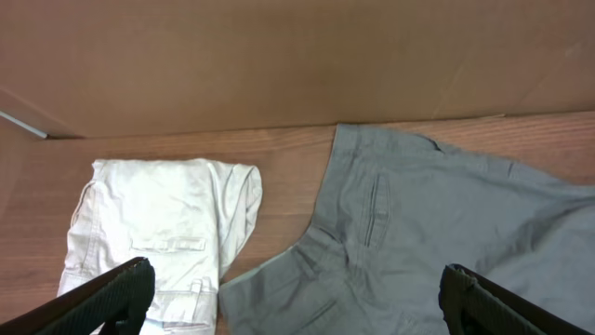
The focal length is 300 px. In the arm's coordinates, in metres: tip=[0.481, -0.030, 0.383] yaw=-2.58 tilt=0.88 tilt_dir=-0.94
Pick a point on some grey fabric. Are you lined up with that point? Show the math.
Grey fabric: pixel (429, 205)
Spot straight below the gripper: (316, 297)
Offset right in the image ≈ 0.183 m
Offset up in the image ≈ 0.139 m
Image right, in the arm's axes = (cos(yaw), sin(yaw)) = (cos(-2.58), sin(-2.58)) = (-0.846, -0.533)
Image up, in the arm's axes = (-sin(yaw), cos(yaw)) = (0.533, -0.846)
Move = offset right × image right + offset up × image up = 0.183 × (-0.846, -0.533) + 0.139 × (0.533, -0.846) = (-0.081, -0.215) m
Target = tip + move = (0.481, -0.030) + (-0.081, -0.215) = (0.400, -0.245) m
Length of the move = √((-0.081)² + (-0.215)²) = 0.230 m
Lined up (within 0.02 m)? 0.230 ≥ 0.02, so no
